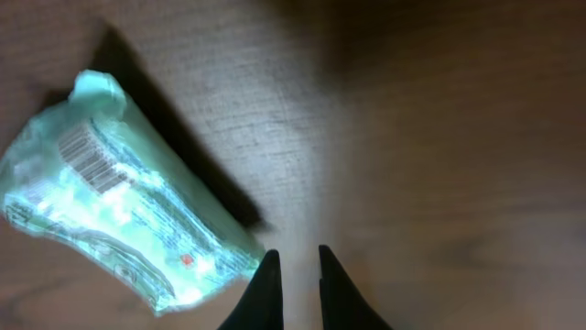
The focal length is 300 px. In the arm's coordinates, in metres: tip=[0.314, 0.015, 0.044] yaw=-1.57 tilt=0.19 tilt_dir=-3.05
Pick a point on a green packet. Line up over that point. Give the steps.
Green packet: at (103, 192)
Where the gripper would land: (288, 167)
Error right in the picture ≈ -0.066 m
Error up in the picture ≈ 0.015 m (measured in the arm's xy plane; from this camera angle, the point appears below the landing spot)
Picture right, in the arm's axes = (cos(yaw), sin(yaw)) = (cos(-1.57), sin(-1.57)) = (0.001, -1.000)
Picture up, in the arm's axes = (-sin(yaw), cos(yaw)) = (1.000, 0.001)
Move = error right × picture right + error up × picture up = -0.066 × (0.001, -1.000) + 0.015 × (1.000, 0.001) = (0.015, 0.066) m
Goal = tip + move = (0.314, 0.015) + (0.015, 0.066) = (0.329, 0.081) m
Length of the move = √(0.015² + 0.066²) = 0.068 m
Lined up already (within 0.02 m)? 0.068 ≥ 0.02, so no
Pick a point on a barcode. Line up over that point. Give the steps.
Barcode: at (92, 161)
Where the gripper would land: (288, 167)
Error right in the picture ≈ -0.066 m
Error up in the picture ≈ 0.027 m
Picture right, in the arm's axes = (cos(yaw), sin(yaw)) = (cos(-1.57), sin(-1.57)) = (0.001, -1.000)
Picture up, in the arm's axes = (-sin(yaw), cos(yaw)) = (1.000, 0.001)
Move = error right × picture right + error up × picture up = -0.066 × (0.001, -1.000) + 0.027 × (1.000, 0.001) = (0.027, 0.066) m
Goal = tip + move = (0.314, 0.015) + (0.027, 0.066) = (0.341, 0.081) m
Length of the move = √(0.027² + 0.066²) = 0.071 m
Lined up already (within 0.02 m)? 0.071 ≥ 0.02, so no
